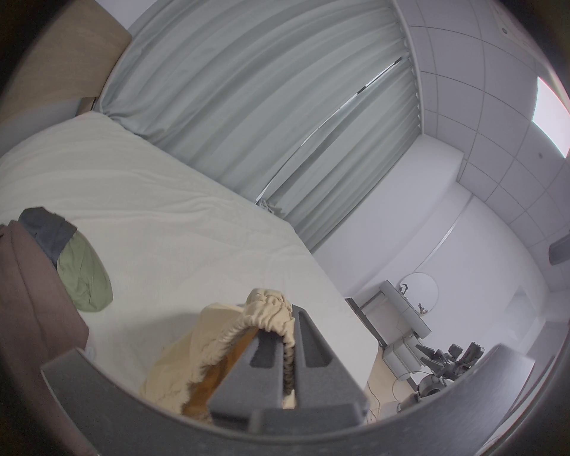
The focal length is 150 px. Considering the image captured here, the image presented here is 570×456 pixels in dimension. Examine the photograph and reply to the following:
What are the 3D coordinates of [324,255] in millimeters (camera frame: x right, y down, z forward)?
(605, 413, 2268)

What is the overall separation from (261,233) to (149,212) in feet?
2.113

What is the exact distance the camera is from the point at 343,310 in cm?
92.9

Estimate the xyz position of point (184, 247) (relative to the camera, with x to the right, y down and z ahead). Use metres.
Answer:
(-0.306, 0.059, 0.417)

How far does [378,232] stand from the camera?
1.945 metres

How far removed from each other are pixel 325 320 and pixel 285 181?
118.2cm

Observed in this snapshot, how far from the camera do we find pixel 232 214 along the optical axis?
2.793 ft

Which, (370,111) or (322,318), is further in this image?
(370,111)

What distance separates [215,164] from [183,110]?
441mm

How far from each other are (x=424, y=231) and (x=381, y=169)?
1.316 m

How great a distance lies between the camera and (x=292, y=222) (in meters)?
1.833

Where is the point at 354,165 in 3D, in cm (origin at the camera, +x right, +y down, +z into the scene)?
(81.3, -73.9, 163.4)

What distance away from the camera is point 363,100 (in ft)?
3.675

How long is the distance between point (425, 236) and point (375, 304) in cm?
139.4

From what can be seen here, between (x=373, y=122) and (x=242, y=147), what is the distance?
4.539ft

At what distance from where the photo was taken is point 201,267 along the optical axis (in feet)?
1.372

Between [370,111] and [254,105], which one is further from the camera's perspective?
[370,111]

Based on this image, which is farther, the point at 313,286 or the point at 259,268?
the point at 313,286

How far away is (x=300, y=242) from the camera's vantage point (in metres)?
1.500

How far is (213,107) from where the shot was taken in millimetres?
768

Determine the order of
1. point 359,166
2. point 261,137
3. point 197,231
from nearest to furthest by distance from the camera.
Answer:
point 197,231, point 261,137, point 359,166

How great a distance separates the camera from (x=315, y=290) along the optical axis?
2.845 ft

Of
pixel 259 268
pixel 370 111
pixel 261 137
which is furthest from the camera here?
pixel 370 111
